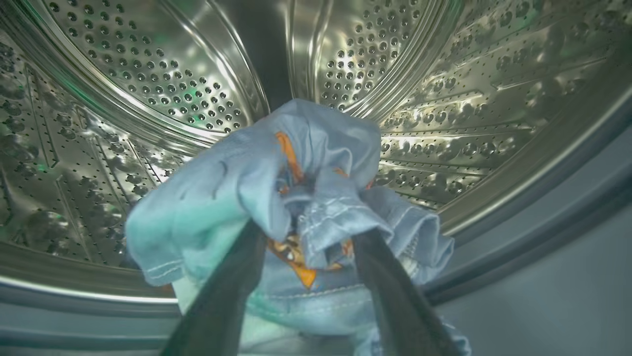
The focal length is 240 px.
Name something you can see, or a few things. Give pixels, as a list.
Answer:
- clothes (277, 178)

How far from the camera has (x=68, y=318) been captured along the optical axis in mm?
106

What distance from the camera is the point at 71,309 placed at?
0.359 ft

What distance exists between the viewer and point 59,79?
235mm
